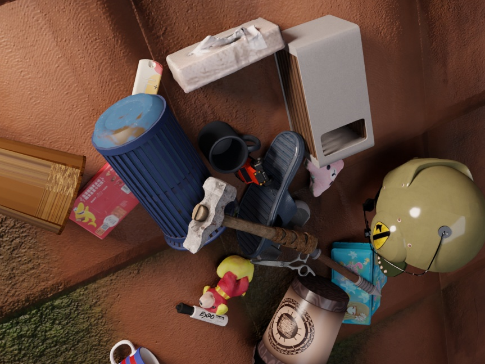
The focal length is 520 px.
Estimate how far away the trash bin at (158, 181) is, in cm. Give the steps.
Edge pixels: (93, 129), (186, 250)
True size across the view ≈ 25.1 cm
Size in pixels = √((186 − 93)² + (250 − 129)²) = 153 px
Depth = focal length × true size / size in pixels = 520 × 25.1 / 153 = 85.3 cm
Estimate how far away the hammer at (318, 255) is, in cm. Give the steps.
Edge pixels: (253, 262), (379, 295)
True size across the view ≈ 28.4 cm
Size in pixels = √((379 − 253)² + (295 − 262)²) = 130 px
Depth = focal length × true size / size in pixels = 520 × 28.4 / 130 = 113.6 cm
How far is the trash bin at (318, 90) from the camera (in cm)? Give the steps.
Edge pixels: (313, 20), (339, 160)
True size across the view ≈ 25.6 cm
Size in pixels = √((339 − 313)² + (160 − 20)²) = 142 px
Depth = focal length × true size / size in pixels = 520 × 25.6 / 142 = 93.7 cm
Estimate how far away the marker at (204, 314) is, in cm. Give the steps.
Edge pixels: (175, 306), (227, 322)
True size across the view ≈ 11.7 cm
Size in pixels = √((227 − 175)² + (322 − 306)²) = 54 px
Depth = focal length × true size / size in pixels = 520 × 11.7 / 54 = 112.7 cm
